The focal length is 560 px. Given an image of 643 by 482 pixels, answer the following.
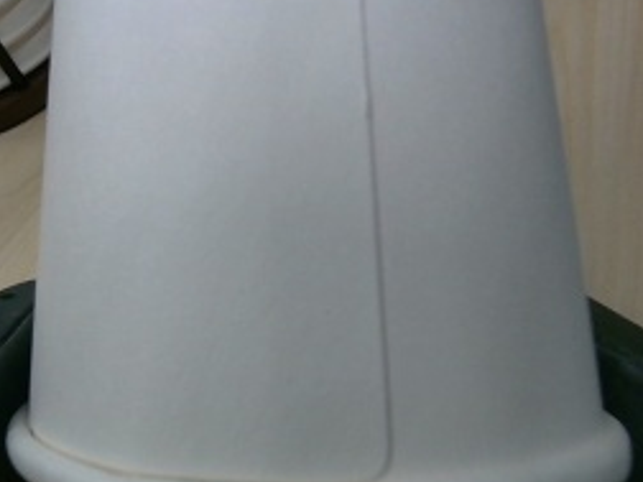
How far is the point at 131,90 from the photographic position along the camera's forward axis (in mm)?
60

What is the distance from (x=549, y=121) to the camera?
69 millimetres

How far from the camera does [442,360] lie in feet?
0.183

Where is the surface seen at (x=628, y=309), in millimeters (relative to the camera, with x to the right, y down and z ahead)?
(74, 17, 147)

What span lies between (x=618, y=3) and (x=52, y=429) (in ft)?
0.769

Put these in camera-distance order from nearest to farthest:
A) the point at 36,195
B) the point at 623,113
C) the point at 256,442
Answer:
the point at 256,442 → the point at 623,113 → the point at 36,195

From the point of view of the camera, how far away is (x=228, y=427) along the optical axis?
5.3 centimetres

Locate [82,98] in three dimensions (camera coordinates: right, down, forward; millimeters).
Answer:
(-28, -17, 63)

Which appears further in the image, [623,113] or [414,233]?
[623,113]

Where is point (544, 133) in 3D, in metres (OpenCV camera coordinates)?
(0.025, -0.012, 0.067)

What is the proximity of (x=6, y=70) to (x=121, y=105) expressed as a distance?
0.223m

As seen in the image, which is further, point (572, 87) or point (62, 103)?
point (572, 87)

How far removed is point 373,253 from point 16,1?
25.1 cm

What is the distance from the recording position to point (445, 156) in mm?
59

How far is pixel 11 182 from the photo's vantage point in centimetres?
22.6

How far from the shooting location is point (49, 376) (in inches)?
2.41

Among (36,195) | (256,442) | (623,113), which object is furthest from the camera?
(36,195)

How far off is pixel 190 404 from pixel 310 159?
0.027 m

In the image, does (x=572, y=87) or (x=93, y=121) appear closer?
(x=93, y=121)

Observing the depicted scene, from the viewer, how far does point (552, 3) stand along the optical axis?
226 millimetres

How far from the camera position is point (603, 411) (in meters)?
0.071
